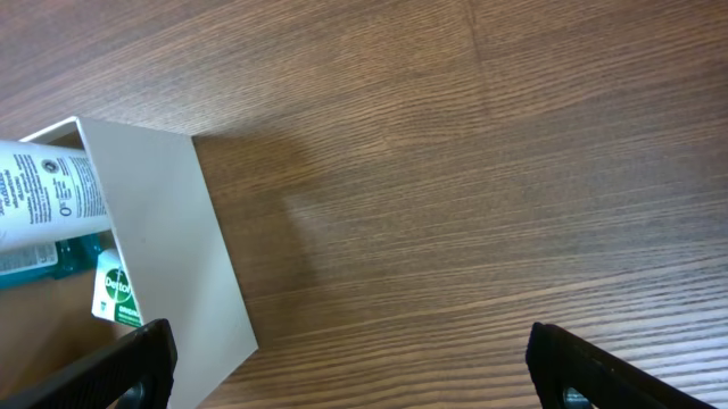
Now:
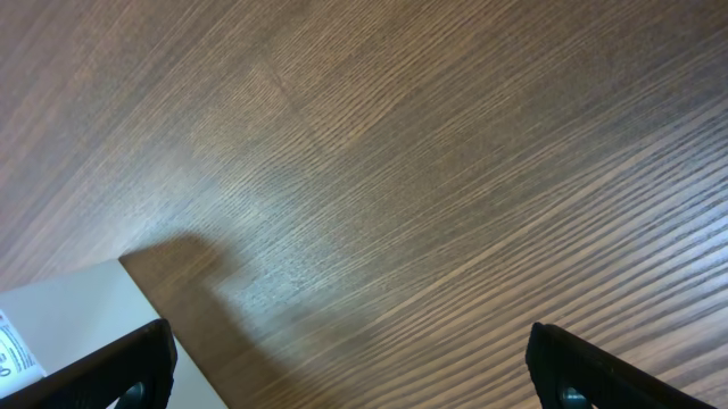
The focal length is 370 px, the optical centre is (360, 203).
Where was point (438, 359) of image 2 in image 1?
[516, 365]
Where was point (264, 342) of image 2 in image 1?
[330, 286]
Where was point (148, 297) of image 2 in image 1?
[211, 190]
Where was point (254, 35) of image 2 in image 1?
out of view
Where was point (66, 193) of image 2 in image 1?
[155, 42]
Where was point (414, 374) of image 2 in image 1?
[484, 371]
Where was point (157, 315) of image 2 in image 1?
[213, 214]
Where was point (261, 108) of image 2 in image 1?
[439, 41]
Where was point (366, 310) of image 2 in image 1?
[462, 292]
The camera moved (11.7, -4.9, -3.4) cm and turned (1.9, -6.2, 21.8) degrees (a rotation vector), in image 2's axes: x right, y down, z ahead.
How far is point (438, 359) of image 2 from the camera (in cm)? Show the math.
In image 1: (516, 365)
Lens distortion: small
Without the rotation = (516, 365) rotated by (-1.9, 6.2, -21.8) degrees = (624, 307)
Shift in x = 624 - 438 = 186 px
Pixels from centre = 624 - 360 = 264 px
Depth = (focal length * move right - pixels from centre * move ahead) / shift = (370 * 11.7 - 264 * (-3.4)) / 186 = (4329 - (-897.6)) / 186 = 5226.6 / 186 = 28.1 cm
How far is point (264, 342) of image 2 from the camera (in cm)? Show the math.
In image 1: (330, 286)
Lens distortion: small
Without the rotation = (330, 286) rotated by (-1.9, 6.2, -21.8) degrees = (405, 297)
Shift in x = 405 - 264 = 141 px
Pixels from centre = 405 - 360 = 45 px
Depth = (focal length * move right - pixels from centre * move ahead) / shift = (370 * 11.7 - 45 * (-3.4)) / 141 = (4329 - (-153)) / 141 = 4482 / 141 = 31.8 cm
